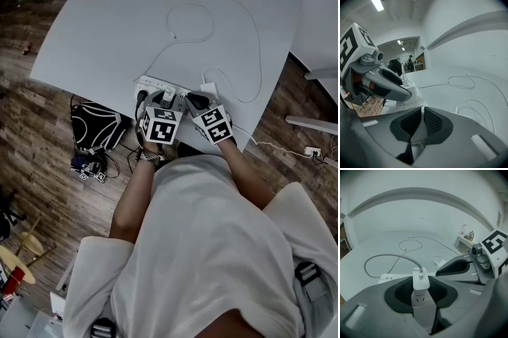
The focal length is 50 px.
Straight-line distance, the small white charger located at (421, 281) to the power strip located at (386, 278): 0.11 m.
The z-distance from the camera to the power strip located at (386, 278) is 0.12 m.
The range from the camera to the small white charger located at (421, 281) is 0.09 m.
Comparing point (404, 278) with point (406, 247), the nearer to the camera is point (404, 278).
